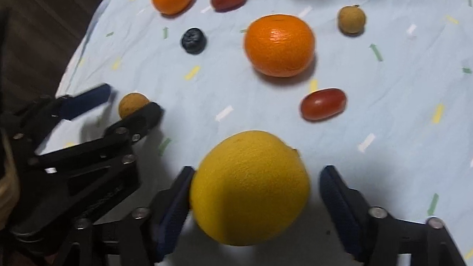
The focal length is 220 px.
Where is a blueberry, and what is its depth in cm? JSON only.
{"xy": [193, 40], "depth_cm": 16.6}
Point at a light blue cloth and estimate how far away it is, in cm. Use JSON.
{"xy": [442, 108], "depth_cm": 11.6}
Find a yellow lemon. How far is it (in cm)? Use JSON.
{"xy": [250, 188], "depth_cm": 8.1}
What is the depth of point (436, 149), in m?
0.11
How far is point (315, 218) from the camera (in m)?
0.11
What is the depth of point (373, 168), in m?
0.12
